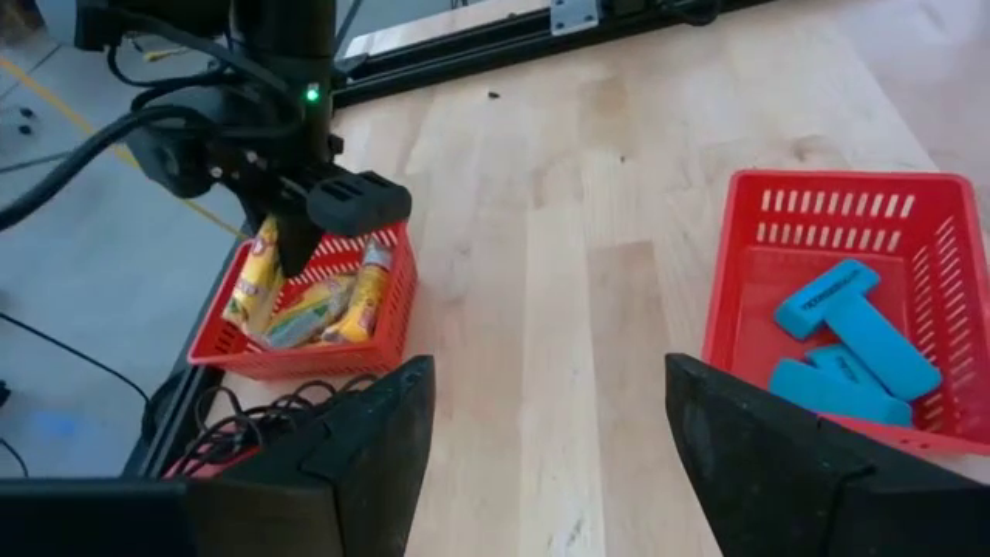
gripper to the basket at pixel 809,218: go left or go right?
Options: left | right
right

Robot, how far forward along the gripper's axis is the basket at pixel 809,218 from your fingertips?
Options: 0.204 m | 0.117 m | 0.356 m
0.204 m

